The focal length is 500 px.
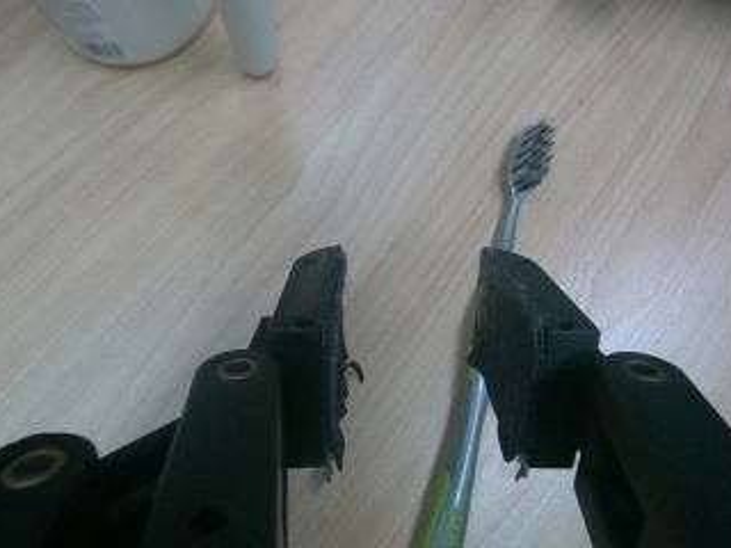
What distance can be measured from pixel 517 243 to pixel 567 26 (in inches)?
4.38

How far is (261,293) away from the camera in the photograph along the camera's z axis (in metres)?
0.189

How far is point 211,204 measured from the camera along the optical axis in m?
0.199

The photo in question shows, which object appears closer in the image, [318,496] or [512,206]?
[318,496]

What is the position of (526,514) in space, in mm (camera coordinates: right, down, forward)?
(55, 82, 168)

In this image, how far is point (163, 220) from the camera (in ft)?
0.645

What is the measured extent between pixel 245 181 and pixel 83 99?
0.269 feet

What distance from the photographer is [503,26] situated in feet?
0.742

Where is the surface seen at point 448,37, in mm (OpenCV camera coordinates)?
(38, -107, 224)

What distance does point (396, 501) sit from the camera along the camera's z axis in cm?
16.9

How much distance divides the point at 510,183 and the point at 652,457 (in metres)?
0.155

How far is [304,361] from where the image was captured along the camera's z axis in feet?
0.254

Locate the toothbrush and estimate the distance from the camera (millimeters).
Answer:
(505, 229), 194 millimeters

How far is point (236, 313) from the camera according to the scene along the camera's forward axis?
186 mm

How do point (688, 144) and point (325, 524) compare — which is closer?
point (325, 524)

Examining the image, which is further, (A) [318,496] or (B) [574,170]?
(B) [574,170]

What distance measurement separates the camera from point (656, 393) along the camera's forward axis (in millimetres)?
66

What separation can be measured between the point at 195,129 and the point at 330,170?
0.197ft
